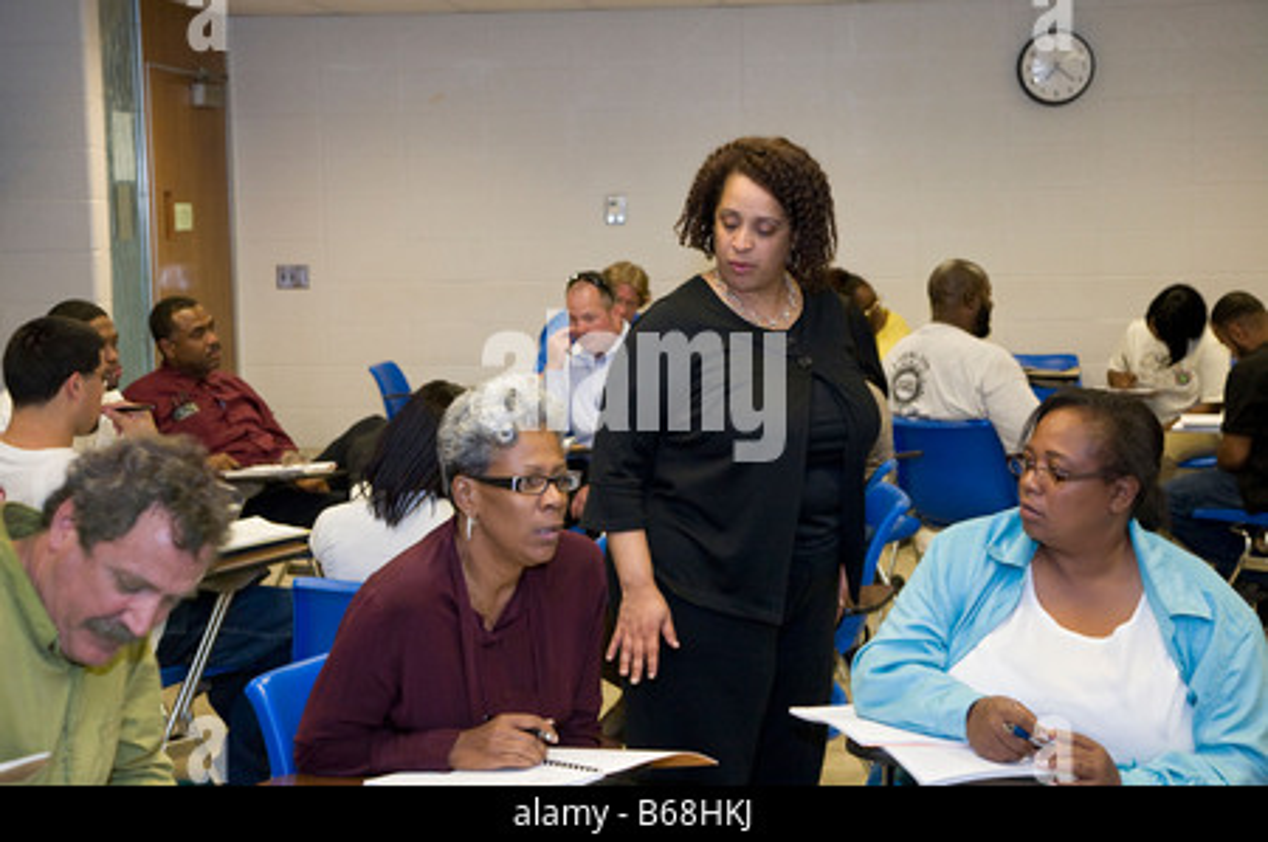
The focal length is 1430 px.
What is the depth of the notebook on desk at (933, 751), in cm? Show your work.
Edges: (791, 709), (1045, 782)
Real span ≈ 36.7 cm
Span in the image = √((1045 - 791)² + (782 - 709)²) = 264 px
Depth = focal length × real span / span in the image = 1430 × 36.7 / 264 = 198.8 cm
